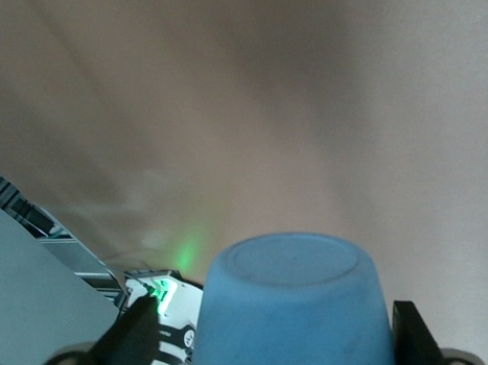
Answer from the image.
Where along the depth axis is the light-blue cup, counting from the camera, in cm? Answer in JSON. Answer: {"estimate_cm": 12.4}
